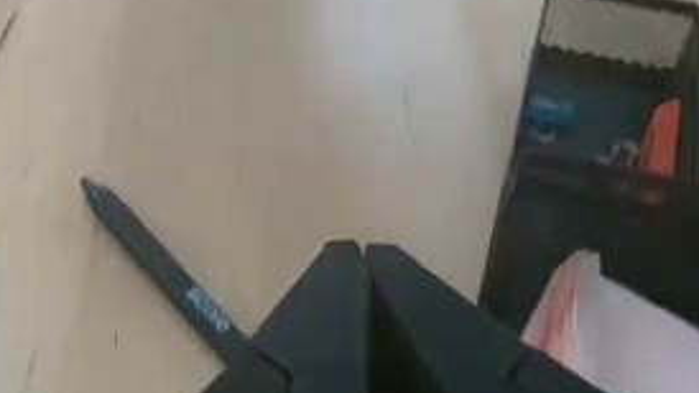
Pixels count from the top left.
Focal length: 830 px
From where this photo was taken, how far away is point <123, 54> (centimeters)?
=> 33 centimeters.
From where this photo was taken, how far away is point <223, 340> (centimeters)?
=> 24 centimeters.
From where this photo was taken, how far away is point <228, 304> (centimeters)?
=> 26 centimeters.
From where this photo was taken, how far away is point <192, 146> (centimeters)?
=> 30 centimeters.
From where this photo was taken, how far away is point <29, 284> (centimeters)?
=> 26 centimeters.
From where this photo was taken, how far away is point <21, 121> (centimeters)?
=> 30 centimeters.
